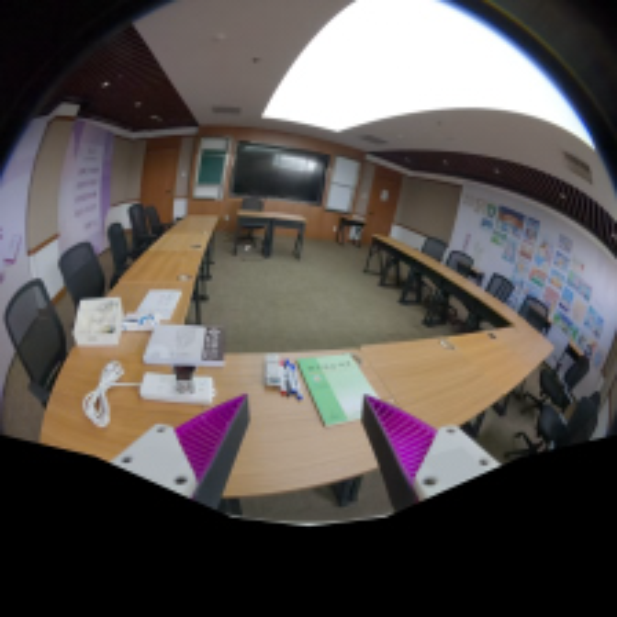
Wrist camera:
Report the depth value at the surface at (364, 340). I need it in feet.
7.9 ft
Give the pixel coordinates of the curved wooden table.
(414, 373)
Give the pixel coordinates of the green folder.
(334, 387)
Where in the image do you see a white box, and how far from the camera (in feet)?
(183, 345), 2.4 ft
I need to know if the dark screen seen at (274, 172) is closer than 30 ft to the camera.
Yes
